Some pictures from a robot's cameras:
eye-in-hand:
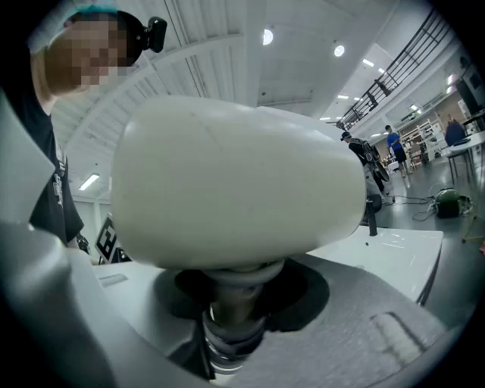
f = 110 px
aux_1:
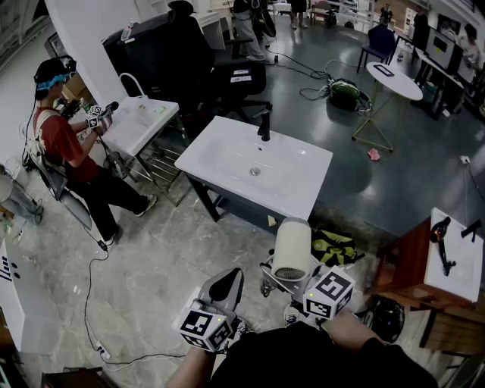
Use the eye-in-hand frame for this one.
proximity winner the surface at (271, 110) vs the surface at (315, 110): the surface at (271, 110)
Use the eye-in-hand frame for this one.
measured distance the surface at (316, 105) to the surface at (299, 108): 3 feet
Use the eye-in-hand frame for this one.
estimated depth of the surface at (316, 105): 16 feet
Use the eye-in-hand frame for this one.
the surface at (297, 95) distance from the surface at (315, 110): 4 feet
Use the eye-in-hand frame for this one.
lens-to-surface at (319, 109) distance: 16 feet
